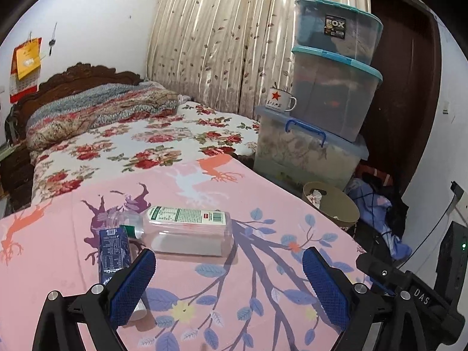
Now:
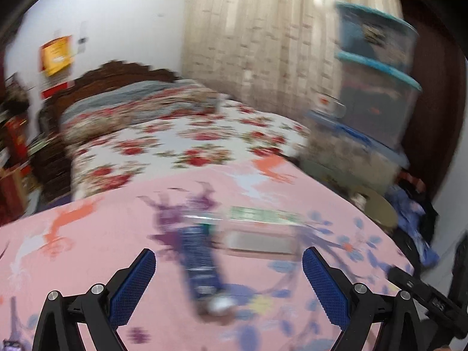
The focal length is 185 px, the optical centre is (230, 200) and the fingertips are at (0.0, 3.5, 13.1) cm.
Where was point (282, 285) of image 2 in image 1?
[209, 291]
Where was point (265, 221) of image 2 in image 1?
[189, 221]
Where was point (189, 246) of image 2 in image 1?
[107, 249]
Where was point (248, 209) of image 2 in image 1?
[171, 209]
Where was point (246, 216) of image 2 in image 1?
[166, 217]
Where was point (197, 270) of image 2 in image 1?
[109, 273]
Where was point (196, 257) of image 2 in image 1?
[111, 259]
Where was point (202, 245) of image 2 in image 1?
[121, 247]
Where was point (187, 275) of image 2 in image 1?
[101, 277]
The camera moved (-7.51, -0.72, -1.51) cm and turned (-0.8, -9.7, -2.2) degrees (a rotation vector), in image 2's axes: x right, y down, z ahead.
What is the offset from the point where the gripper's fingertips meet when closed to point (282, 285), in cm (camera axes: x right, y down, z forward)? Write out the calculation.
Match in image 1: (209, 291)
Lens distortion: too large to triangulate
Depth by eye ≈ 25.6 cm
Right of the camera ≈ 8.1 cm
Down from the camera ≈ 13.1 cm
From the fingertips = (right, down, depth) - fingertips = (8.1, 13.1, 25.6) - (0.0, 3.5, 13.1) = (8.1, 9.6, 12.5) cm
Between the fingers? no
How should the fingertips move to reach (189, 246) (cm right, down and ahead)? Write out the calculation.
Match in image 1: (107, 249)
Lens distortion: too large to triangulate
Depth by eye ≈ 23.9 cm
Right of the camera ≈ -5.4 cm
Down from the camera ≈ 6.2 cm
From the fingertips = (right, down, depth) - fingertips = (-5.4, 6.2, 23.9) - (0.0, 3.5, 13.1) = (-5.4, 2.7, 10.8) cm
Between the fingers? no
